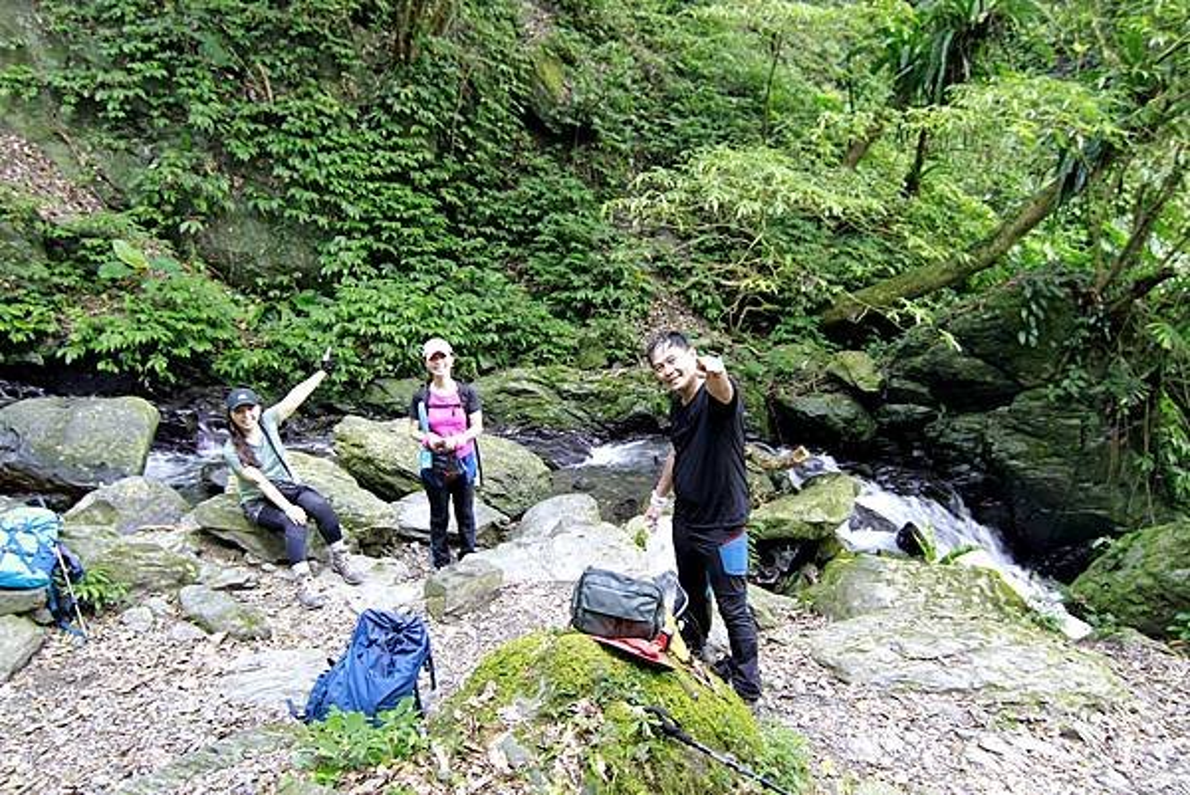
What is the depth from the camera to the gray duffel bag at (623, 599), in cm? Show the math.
Opposite edges: (570, 607), (665, 607)
Physical size across the line of sight ~ 36.4 cm
Size in pixels = 665 - 570 = 95 px
Focal length ~ 780 px
Distance = focal length * physical size / size in pixels = 780 * 36.4 / 95 = 298.9 cm
